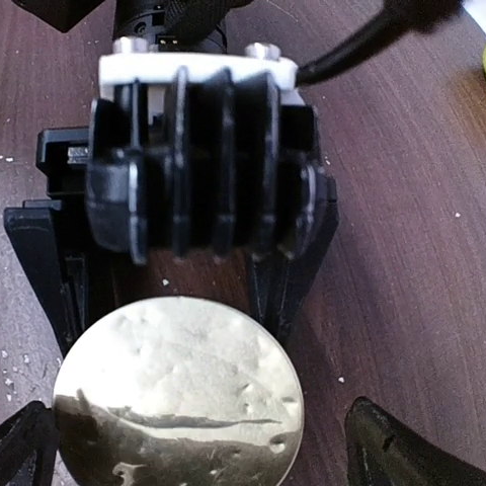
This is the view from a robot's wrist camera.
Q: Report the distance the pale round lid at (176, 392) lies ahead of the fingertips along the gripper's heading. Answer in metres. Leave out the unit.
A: 0.009
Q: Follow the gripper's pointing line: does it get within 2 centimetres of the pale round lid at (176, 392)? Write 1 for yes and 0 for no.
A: 1
